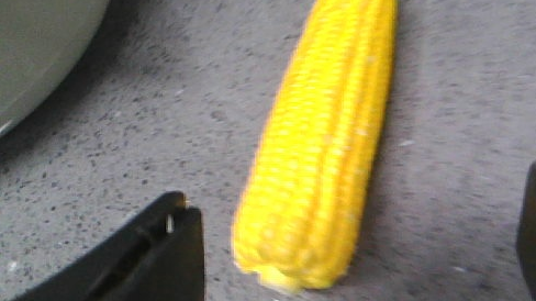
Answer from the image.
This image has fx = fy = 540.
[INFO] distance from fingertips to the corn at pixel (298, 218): 8.8 cm
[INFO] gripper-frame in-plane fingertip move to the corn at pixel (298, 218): left: 2.2 cm; down: 4.7 cm
